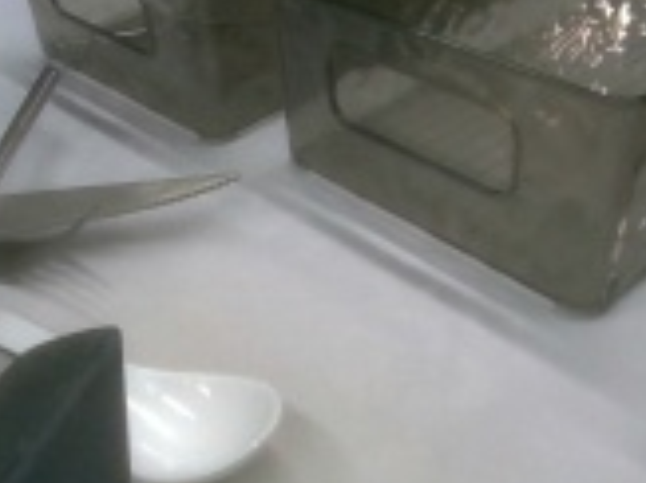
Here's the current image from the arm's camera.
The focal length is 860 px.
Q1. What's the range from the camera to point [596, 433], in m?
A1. 0.237

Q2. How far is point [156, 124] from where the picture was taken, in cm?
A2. 39.5

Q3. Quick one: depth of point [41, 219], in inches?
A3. 12.4

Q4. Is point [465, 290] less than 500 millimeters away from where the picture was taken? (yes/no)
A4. yes

